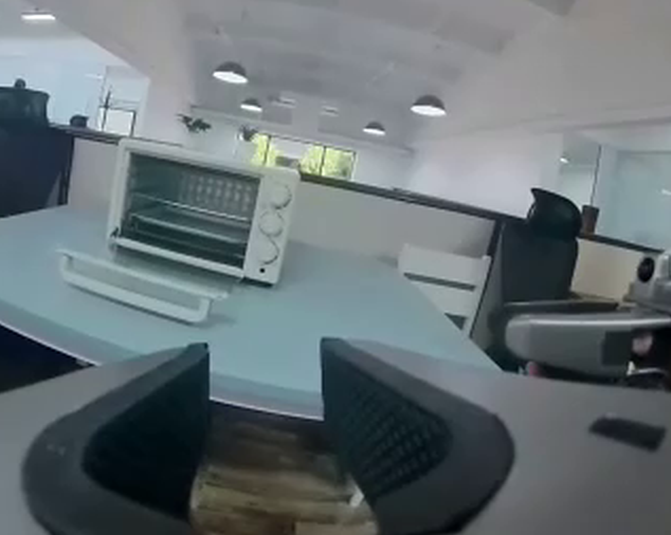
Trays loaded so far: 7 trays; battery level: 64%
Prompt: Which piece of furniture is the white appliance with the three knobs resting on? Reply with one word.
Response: Table

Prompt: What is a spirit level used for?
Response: It is used to check whether a surface is perfectly horizontal or vertical.

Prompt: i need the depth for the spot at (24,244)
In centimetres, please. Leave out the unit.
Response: 49.7

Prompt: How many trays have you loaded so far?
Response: 7 trays

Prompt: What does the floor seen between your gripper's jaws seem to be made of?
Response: Wood or wood-look planks

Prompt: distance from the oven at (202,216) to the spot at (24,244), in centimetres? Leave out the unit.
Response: 48.6

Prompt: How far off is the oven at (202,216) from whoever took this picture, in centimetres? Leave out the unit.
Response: 87.9

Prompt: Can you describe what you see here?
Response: A white toaster oven with its door open sits on a pale blue-green table in a bright office, with dark gripper jaws in the foreground.

